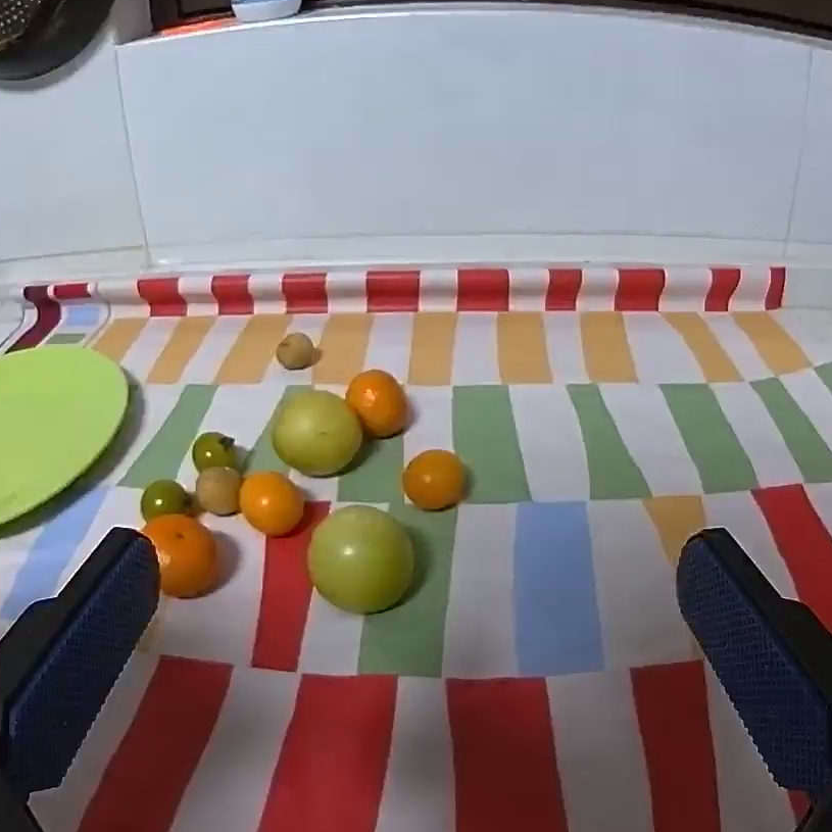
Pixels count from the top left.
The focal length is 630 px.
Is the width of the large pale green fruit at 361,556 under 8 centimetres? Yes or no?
yes
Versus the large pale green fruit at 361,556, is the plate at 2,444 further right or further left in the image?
left
